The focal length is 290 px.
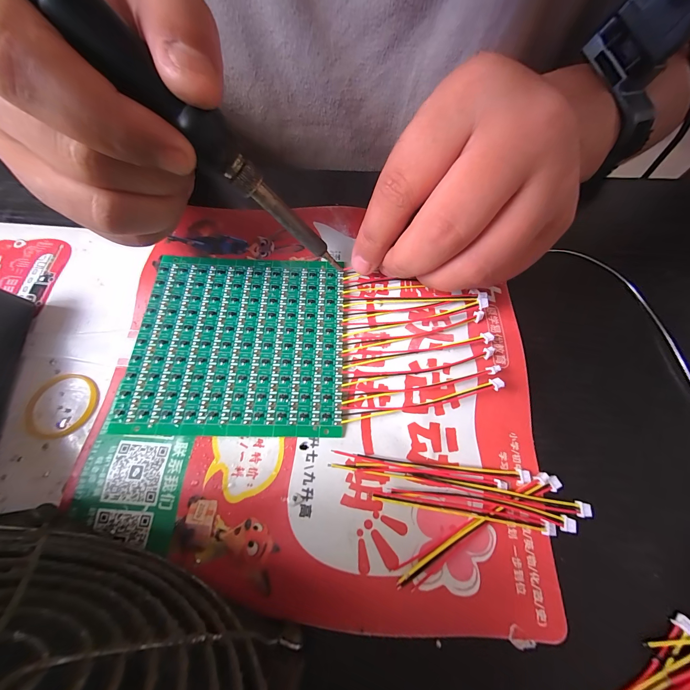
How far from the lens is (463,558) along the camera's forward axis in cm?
11.2

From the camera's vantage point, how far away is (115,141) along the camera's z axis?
0.289ft

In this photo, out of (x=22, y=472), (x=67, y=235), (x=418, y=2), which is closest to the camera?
(x=22, y=472)

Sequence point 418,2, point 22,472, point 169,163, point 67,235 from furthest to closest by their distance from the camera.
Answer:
point 67,235
point 418,2
point 22,472
point 169,163

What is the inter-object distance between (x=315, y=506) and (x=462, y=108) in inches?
6.19

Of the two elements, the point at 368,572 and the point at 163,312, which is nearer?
the point at 368,572

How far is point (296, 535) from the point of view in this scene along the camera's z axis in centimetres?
11.3

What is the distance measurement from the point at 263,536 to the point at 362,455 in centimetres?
4.9

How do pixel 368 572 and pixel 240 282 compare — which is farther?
pixel 240 282

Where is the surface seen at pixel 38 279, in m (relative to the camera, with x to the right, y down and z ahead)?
(-0.178, -0.038, 0.169)

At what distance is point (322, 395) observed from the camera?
135mm

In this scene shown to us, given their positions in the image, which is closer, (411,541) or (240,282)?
(411,541)

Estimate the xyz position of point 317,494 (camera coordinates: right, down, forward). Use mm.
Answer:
(-11, 60, 117)

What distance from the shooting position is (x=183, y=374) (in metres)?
0.14

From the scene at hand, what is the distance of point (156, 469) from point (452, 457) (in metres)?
0.13

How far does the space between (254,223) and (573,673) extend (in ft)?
0.85

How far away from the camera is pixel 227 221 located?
18.2 cm

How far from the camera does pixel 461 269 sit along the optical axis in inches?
4.74

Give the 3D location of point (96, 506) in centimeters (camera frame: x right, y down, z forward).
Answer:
(-10.2, 6.7, 12.0)

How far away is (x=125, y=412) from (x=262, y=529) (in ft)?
0.26

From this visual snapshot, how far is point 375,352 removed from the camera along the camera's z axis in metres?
0.14

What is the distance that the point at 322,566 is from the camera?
10.8cm

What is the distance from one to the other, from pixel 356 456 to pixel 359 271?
91 mm
